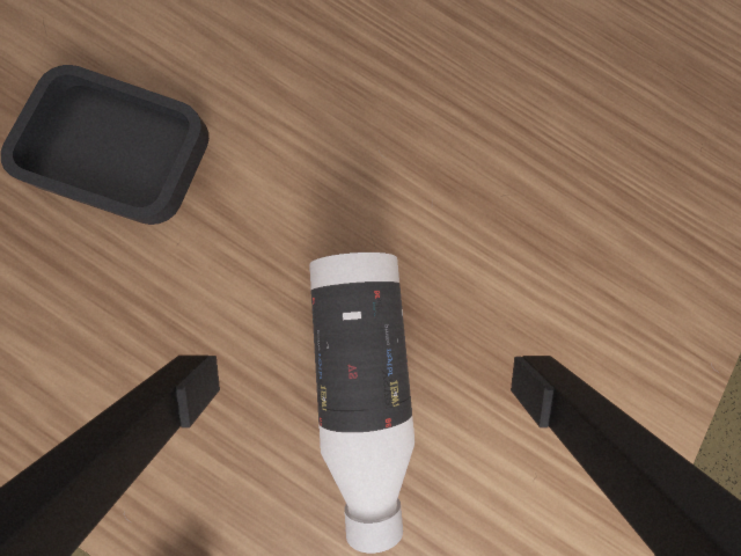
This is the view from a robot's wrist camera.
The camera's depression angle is 81 deg.
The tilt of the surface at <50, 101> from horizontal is 89 deg.
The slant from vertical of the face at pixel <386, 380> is 65 deg.
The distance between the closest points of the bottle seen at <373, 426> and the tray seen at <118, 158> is 10 centimeters.
